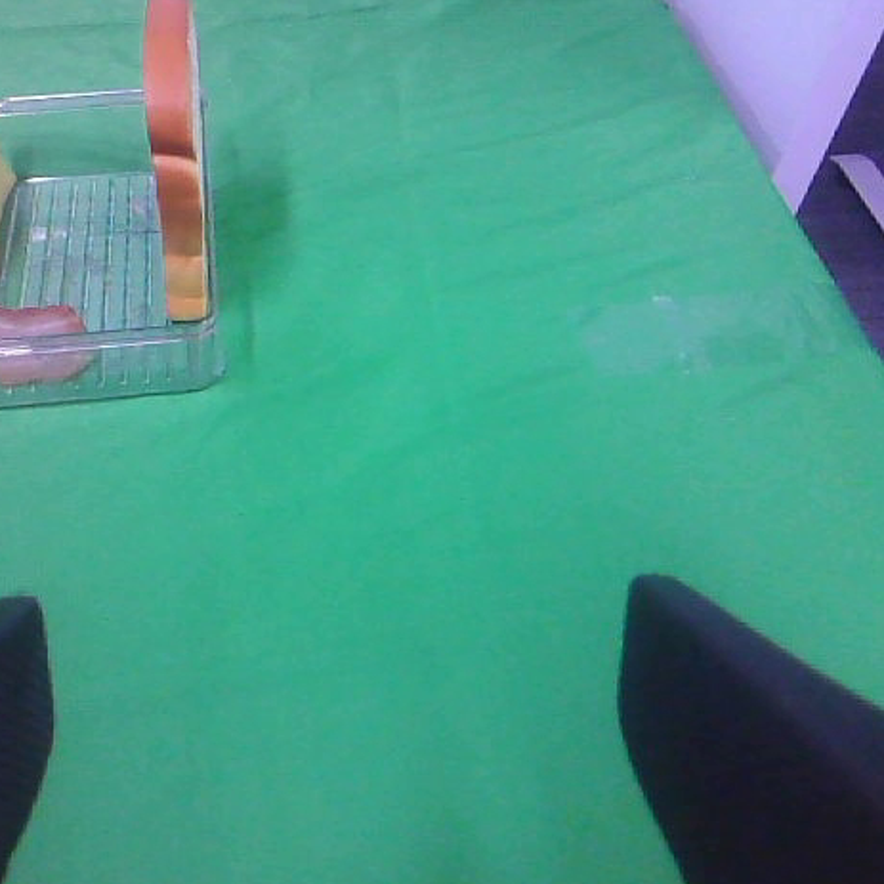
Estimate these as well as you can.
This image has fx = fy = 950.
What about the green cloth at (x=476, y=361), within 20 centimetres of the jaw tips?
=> no
